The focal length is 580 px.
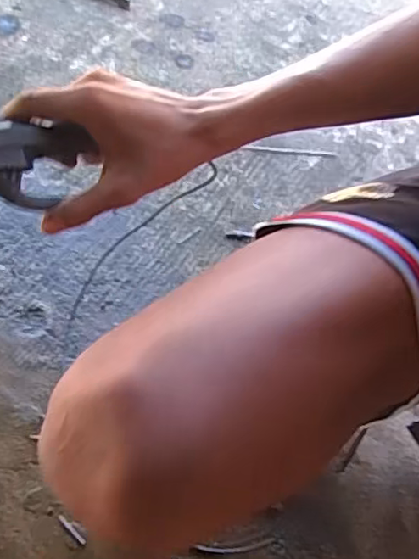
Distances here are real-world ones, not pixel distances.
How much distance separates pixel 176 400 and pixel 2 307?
0.566 metres

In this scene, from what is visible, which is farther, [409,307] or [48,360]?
[48,360]

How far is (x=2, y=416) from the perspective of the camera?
0.705 meters

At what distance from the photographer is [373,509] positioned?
0.686 metres

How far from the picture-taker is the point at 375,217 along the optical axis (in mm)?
369

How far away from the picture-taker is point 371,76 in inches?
15.62

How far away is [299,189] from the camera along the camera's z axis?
887 mm

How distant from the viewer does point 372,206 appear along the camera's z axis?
1.268 ft

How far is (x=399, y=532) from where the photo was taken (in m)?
0.674

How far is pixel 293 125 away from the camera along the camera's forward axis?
0.414 m

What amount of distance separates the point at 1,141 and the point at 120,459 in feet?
0.715

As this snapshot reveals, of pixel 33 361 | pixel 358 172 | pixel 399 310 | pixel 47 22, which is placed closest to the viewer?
pixel 399 310

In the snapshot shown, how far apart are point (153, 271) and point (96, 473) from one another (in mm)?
561

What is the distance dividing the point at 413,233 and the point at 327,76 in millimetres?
123

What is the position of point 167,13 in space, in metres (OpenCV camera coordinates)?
(-0.077, -0.490, 1.051)

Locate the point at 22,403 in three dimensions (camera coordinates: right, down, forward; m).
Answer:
(-0.229, 0.151, 0.711)

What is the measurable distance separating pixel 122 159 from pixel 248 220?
0.496m

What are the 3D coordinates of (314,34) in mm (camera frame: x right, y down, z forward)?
(192, -450, 1061)

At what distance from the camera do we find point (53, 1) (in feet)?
3.386

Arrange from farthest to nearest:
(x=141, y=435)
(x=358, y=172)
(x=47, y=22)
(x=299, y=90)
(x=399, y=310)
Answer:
(x=47, y=22) → (x=358, y=172) → (x=299, y=90) → (x=399, y=310) → (x=141, y=435)

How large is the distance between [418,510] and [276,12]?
0.872 m

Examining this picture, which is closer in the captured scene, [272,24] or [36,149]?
[36,149]
